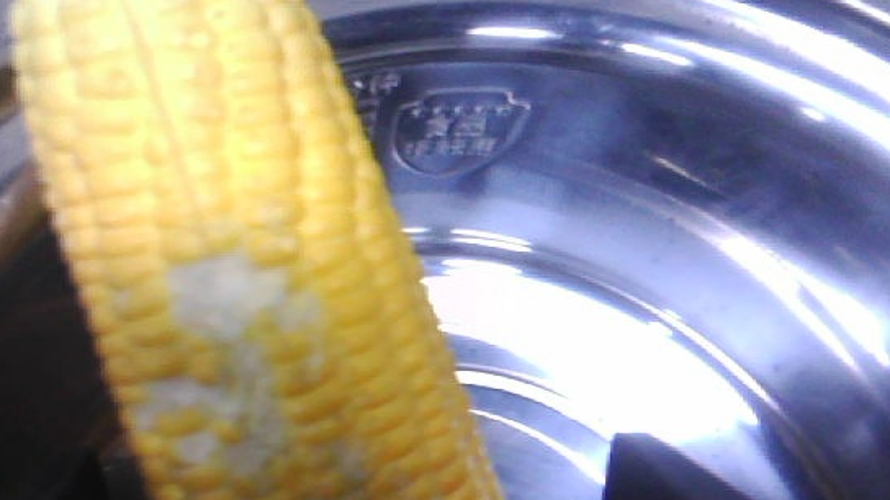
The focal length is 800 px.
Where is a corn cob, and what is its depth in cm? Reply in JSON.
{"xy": [278, 365], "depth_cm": 8.8}
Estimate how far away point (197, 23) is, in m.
0.092
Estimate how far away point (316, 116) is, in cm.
9.7
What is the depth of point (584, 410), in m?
0.199
